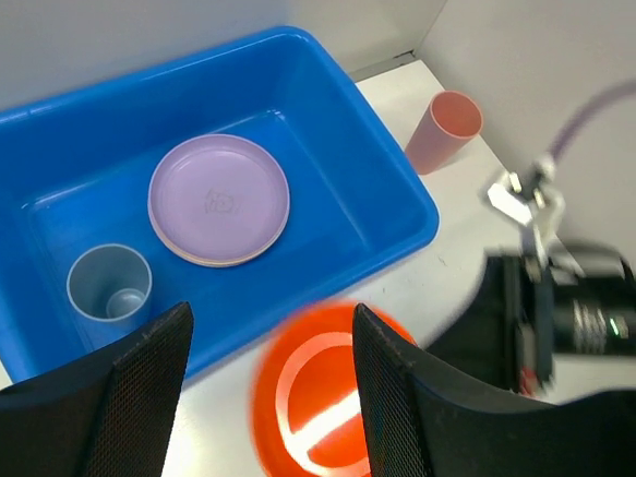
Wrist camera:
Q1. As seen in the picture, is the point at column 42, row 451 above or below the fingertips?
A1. In the picture, the point at column 42, row 451 is below the fingertips.

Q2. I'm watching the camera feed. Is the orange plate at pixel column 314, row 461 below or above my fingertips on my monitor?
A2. The orange plate at pixel column 314, row 461 appears below the fingertips in the photo.

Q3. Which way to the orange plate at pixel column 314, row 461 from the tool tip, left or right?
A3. Right, that's it.

